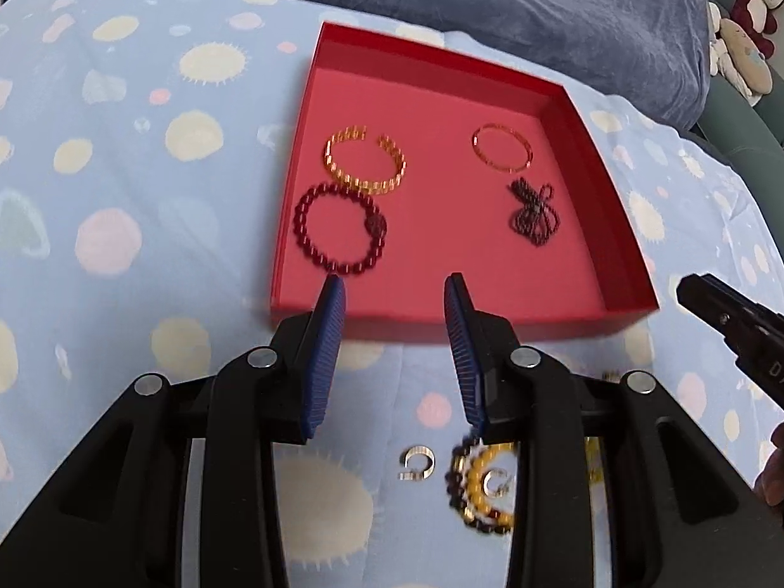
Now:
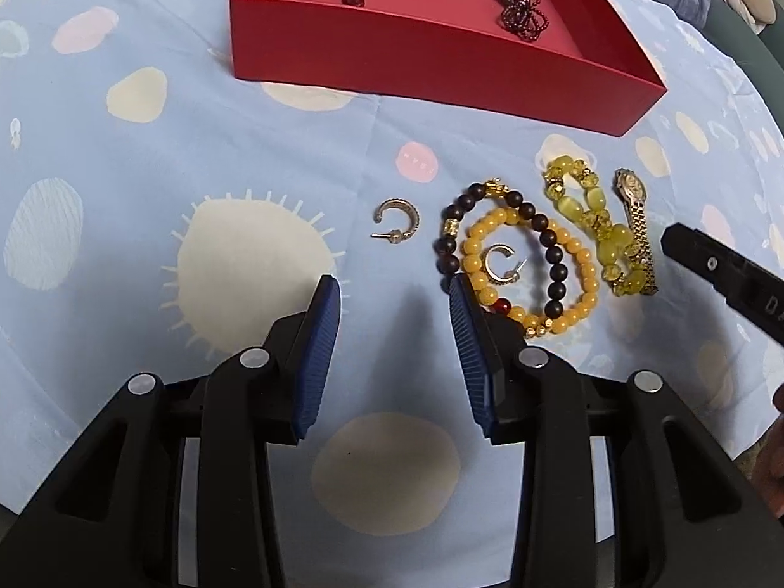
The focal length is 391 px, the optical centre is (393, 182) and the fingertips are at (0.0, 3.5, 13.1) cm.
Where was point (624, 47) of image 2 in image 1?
[632, 263]
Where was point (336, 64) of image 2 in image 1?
[367, 326]
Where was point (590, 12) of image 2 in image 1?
[602, 206]
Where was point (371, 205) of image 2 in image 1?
[398, 452]
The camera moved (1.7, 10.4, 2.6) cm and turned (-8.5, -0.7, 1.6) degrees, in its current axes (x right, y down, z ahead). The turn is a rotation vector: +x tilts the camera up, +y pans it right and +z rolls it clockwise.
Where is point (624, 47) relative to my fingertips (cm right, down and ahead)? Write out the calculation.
In image 1: (632, 263)
Lens distortion: too large to triangulate
Depth by eye ≈ 22.5 cm
Right of the camera ≈ 16.1 cm
Down from the camera ≈ -9.4 cm
From the fingertips = (right, down, depth) - fingertips = (16.1, -9.4, 22.5) - (0.0, 3.5, 13.1) = (16.1, -12.9, 9.4) cm
Between the fingers? no
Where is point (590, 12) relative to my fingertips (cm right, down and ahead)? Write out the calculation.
In image 1: (602, 206)
Lens distortion: too large to triangulate
Depth by eye ≈ 25.9 cm
Right of the camera ≈ 15.6 cm
Down from the camera ≈ -13.5 cm
From the fingertips = (right, down, depth) - fingertips = (15.6, -13.5, 25.9) - (0.0, 3.5, 13.1) = (15.6, -17.0, 12.8) cm
Between the fingers? no
